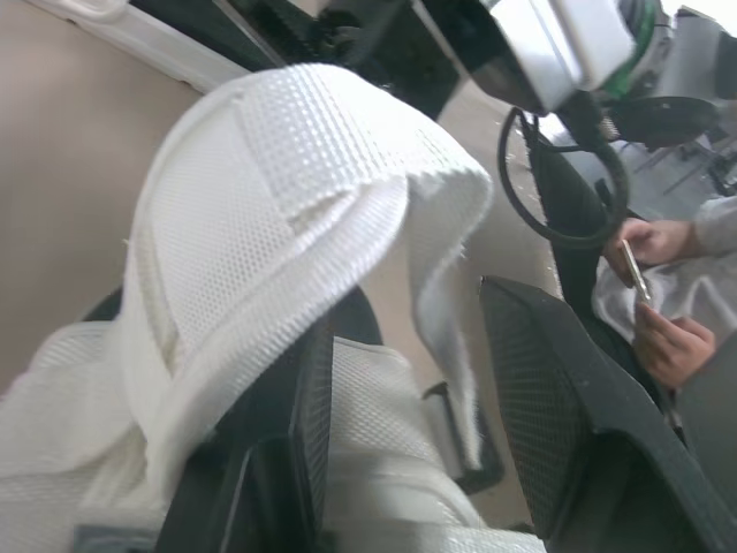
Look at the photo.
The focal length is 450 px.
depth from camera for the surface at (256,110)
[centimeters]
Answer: That's 6.9 cm.
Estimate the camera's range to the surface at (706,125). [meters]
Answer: I'd say 0.270 m.
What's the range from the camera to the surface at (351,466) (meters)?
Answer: I'd say 0.089 m.
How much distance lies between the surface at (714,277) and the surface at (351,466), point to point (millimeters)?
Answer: They're about 938 mm apart.
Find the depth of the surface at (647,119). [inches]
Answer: Close to 10.8 in.
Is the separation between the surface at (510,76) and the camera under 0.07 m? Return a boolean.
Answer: false
